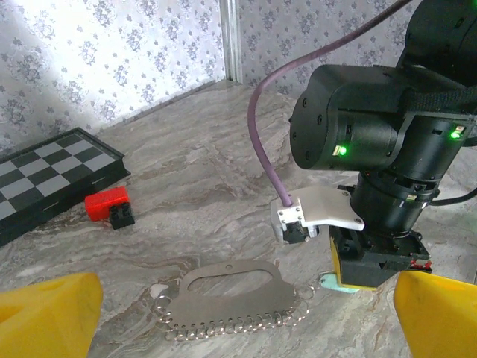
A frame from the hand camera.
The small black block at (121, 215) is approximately 3.1 cm in width.
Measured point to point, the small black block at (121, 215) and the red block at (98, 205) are 4.0 cm apart.
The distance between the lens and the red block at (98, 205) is 43.5 cm.
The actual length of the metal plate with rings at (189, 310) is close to 14.2 cm.
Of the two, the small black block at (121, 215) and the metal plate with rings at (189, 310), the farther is the small black block.
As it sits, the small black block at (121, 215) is 2.2 cm tall.
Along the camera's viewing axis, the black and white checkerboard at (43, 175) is 47.9 cm out.
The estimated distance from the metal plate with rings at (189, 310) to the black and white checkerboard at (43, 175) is 34.5 cm.
